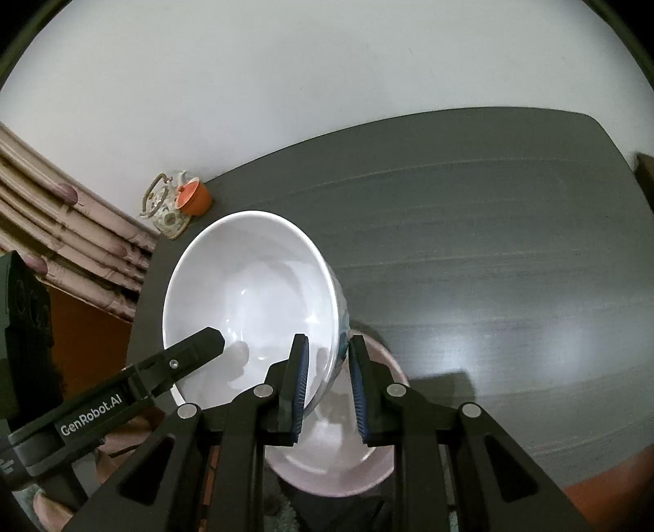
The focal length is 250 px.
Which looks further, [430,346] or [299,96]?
[299,96]

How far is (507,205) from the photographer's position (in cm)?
26.4

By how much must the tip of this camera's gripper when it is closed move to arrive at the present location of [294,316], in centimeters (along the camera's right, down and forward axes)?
(-2.2, -1.3, 3.3)

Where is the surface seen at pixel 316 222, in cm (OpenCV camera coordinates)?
(-1.7, -8.8, 39.0)

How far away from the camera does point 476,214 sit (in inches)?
11.07

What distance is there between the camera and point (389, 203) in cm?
34.4

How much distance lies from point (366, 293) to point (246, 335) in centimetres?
17.8

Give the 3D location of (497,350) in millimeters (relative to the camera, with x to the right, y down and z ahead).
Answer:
(181, 76, 217)

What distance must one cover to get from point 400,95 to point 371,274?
34.0 cm

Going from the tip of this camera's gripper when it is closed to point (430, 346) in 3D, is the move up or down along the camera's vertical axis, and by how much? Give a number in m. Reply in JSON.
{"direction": "down", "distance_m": 0.036}

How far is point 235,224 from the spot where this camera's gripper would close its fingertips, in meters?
0.090

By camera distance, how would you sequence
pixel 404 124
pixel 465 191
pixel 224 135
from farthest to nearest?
pixel 224 135
pixel 404 124
pixel 465 191

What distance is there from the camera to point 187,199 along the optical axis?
50.4 centimetres

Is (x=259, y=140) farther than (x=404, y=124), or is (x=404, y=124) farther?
(x=259, y=140)

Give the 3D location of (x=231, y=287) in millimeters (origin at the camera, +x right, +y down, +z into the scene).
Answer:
(-67, 5, 169)

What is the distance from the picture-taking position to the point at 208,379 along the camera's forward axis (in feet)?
0.483

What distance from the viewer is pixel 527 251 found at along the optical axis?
9.22 inches

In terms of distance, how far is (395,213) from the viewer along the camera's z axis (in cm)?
33.3

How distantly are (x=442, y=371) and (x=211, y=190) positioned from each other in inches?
25.71

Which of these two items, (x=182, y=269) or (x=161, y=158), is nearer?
(x=182, y=269)

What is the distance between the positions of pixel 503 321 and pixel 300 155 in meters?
0.469

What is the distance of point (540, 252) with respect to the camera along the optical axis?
22.5 cm

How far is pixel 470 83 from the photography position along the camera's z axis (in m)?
0.292

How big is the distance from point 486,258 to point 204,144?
0.629 m

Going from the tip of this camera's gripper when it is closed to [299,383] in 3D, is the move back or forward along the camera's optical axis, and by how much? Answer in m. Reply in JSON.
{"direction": "back", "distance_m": 0.041}

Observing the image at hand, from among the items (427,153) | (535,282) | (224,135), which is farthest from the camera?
(224,135)

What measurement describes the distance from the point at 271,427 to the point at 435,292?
0.251 meters
